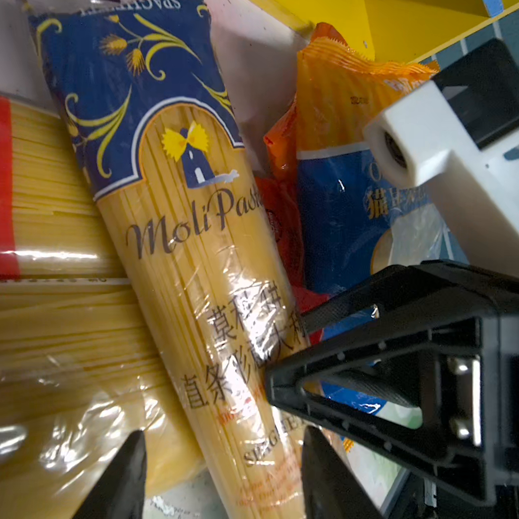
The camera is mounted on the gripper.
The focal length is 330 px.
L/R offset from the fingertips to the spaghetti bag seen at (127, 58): left 3.3 centimetres
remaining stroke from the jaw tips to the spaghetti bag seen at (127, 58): 7.6 centimetres
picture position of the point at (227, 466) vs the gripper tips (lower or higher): lower
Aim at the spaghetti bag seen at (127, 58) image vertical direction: up
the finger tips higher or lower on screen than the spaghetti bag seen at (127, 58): lower
